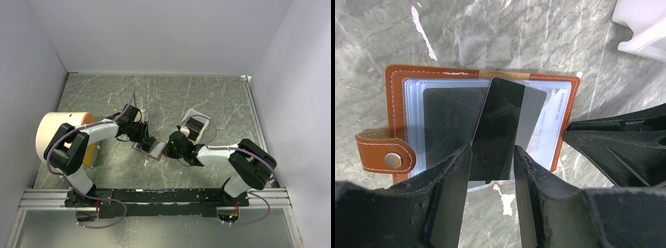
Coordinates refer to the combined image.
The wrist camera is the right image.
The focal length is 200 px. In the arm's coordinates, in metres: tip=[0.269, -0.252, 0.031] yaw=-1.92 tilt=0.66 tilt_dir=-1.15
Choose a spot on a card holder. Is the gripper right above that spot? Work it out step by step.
Card holder: at (394, 82)
Where the gripper would land: (492, 141)
Error right in the picture ≈ -0.060 m
Error up in the picture ≈ 0.054 m
Picture right, in the arm's axes = (cos(yaw), sin(yaw)) = (cos(-1.92), sin(-1.92)) = (-0.342, -0.940)
Picture up, in the arm's axes = (-sin(yaw), cos(yaw)) = (0.940, -0.342)
Move = error right * picture right + error up * picture up = -0.060 * (-0.342, -0.940) + 0.054 * (0.940, -0.342) = (0.071, 0.038) m
Target = tip + move = (0.269, -0.252) + (0.071, 0.038) = (0.340, -0.214) m
Length of the move = sqrt(0.071^2 + 0.038^2) = 0.081 m
Lined up (within 0.02 m)? 0.081 >= 0.02, so no
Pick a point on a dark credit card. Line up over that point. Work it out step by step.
Dark credit card: at (503, 119)
Where the gripper would land: (492, 141)
Error right in the picture ≈ 0.011 m
Error up in the picture ≈ 0.017 m
Picture right, in the arm's axes = (cos(yaw), sin(yaw)) = (cos(-1.92), sin(-1.92)) = (-0.342, -0.940)
Picture up, in the arm's axes = (-sin(yaw), cos(yaw)) = (0.940, -0.342)
Move = error right * picture right + error up * picture up = 0.011 * (-0.342, -0.940) + 0.017 * (0.940, -0.342) = (0.012, -0.016) m
Target = tip + move = (0.269, -0.252) + (0.012, -0.016) = (0.281, -0.268) m
Length of the move = sqrt(0.012^2 + (-0.016)^2) = 0.02000 m
Lined up before moving (within 0.02 m)? 0.02000 >= 0.02, so no
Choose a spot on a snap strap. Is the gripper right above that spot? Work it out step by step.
Snap strap: at (386, 155)
Where the gripper would land: (492, 141)
Error right in the picture ≈ -0.072 m
Error up in the picture ≈ 0.017 m (as if seen from straight overhead; perspective puts the point's pixel below the landing spot)
Picture right, in the arm's axes = (cos(yaw), sin(yaw)) = (cos(-1.92), sin(-1.92)) = (-0.342, -0.940)
Picture up, in the arm's axes = (-sin(yaw), cos(yaw)) = (0.940, -0.342)
Move = error right * picture right + error up * picture up = -0.072 * (-0.342, -0.940) + 0.017 * (0.940, -0.342) = (0.041, 0.062) m
Target = tip + move = (0.269, -0.252) + (0.041, 0.062) = (0.310, -0.190) m
Length of the move = sqrt(0.041^2 + 0.062^2) = 0.074 m
Lined up (within 0.02 m)? 0.074 >= 0.02, so no
